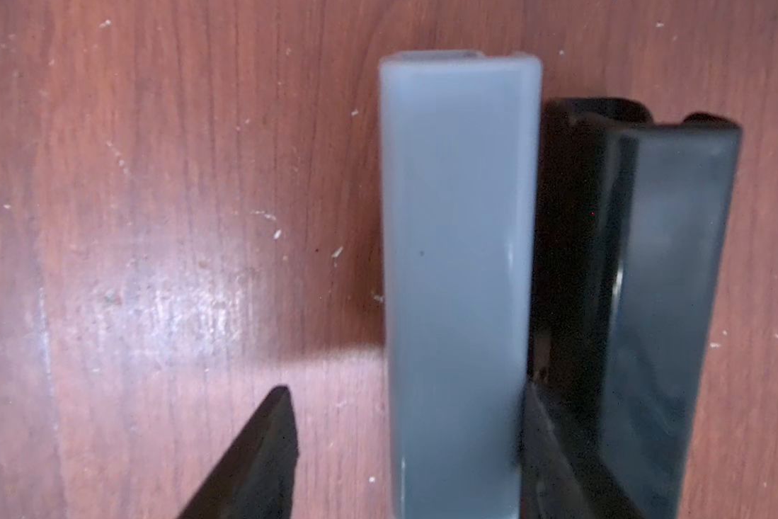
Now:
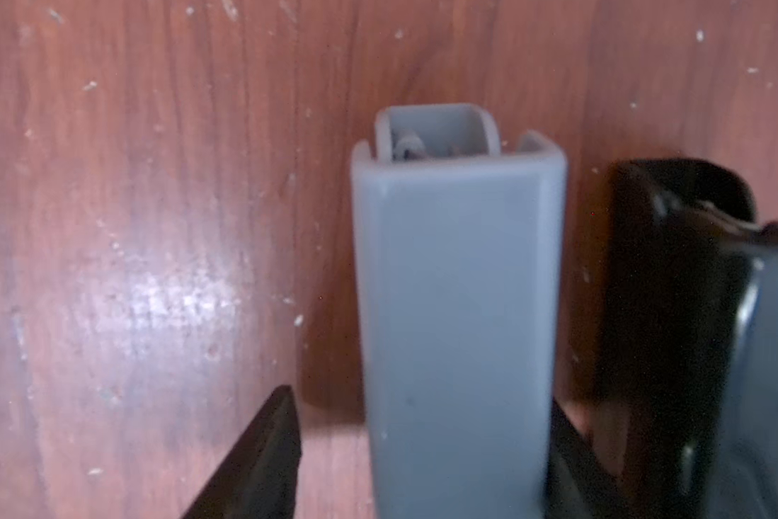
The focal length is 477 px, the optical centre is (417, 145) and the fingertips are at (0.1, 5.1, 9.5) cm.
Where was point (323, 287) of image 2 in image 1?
[299, 204]
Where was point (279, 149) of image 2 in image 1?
[262, 82]
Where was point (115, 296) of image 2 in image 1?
[119, 210]
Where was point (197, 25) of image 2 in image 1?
out of view
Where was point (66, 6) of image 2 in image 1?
out of view
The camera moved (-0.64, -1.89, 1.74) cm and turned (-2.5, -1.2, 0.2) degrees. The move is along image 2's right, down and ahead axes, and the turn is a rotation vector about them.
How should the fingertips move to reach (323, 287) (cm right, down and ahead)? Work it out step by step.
Same point in image 1: (299, 204)
Lens distortion: small
Without the rotation = (299, 204) rotated by (2.5, 1.2, -0.2) degrees = (310, 183)
Parallax in y = 183 - 287 = -104 px
Pixels from centre = 183 - 145 = 38 px
Depth = (focal length · move down - pixels from centre · move ahead) / parallax = (477 · (-1.89) - 38 · 1.74) / (-104) = (-901.53 - 66.12) / (-104) = -967.65 / (-104) = 9.3 cm
Right of the camera ≈ -1.8 cm
Down from the camera ≈ 2.6 cm
Offset = (right, down, depth) - fingertips = (-1.8, 2.6, 9.3) - (0.1, 5.1, 9.5) = (-1.9, -2.5, -0.2) cm
Is that point where the fingertips would close? no
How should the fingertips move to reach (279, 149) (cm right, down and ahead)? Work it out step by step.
Same point in image 1: (262, 82)
Lens distortion: small
Without the rotation = (262, 82) rotated by (2.5, 1.2, -0.2) degrees = (272, 62)
Parallax in y = 62 - 149 = -87 px
Pixels from centre = 62 - 145 = -83 px
Depth = (focal length · move down - pixels from centre · move ahead) / parallax = (477 · (-1.89) - (-83) · 1.74) / (-87) = (-901.53 - (-144.42)) / (-87) = -757.11 / (-87) = 8.7 cm
Right of the camera = (x - centre x) · depth / focal length = (279 - 417) · 8.7 / 477 = -2.5 cm
Down from the camera = (y - centre y) · depth / focal length = (149 - 145) · 8.7 / 477 = 0.1 cm
Offset = (right, down, depth) - fingertips = (-2.5, 0.1, 8.7) - (0.1, 5.1, 9.5) = (-2.6, -5.0, -0.8) cm
Is that point where the fingertips would close? no
